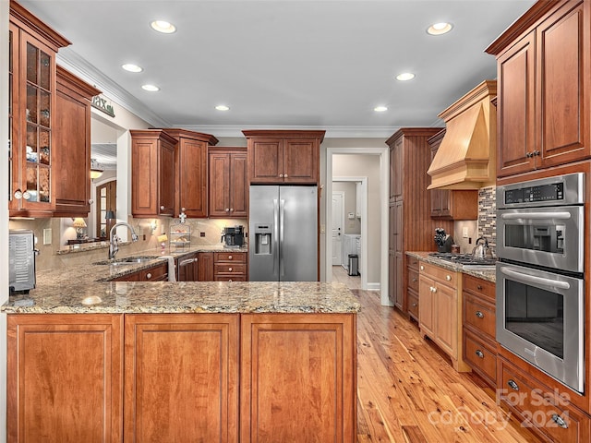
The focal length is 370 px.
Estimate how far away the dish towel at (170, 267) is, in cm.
390.6
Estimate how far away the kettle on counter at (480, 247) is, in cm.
360.7
